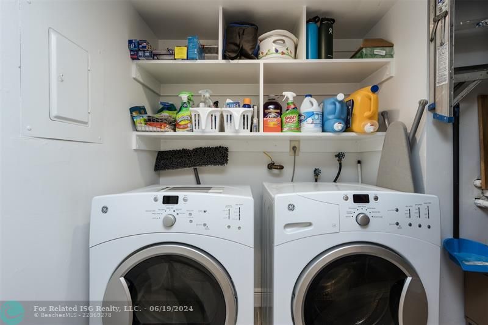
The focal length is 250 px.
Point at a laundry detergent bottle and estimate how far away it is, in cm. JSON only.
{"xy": [363, 110], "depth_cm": 141.8}
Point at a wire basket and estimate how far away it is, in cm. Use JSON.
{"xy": [154, 122], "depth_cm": 150.0}
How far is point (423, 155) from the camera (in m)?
1.256
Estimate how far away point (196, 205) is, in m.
1.087
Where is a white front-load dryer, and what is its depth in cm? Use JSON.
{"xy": [172, 256], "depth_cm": 107.8}
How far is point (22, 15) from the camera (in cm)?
91.3
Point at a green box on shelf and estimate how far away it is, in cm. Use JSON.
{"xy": [374, 53], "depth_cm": 150.6}
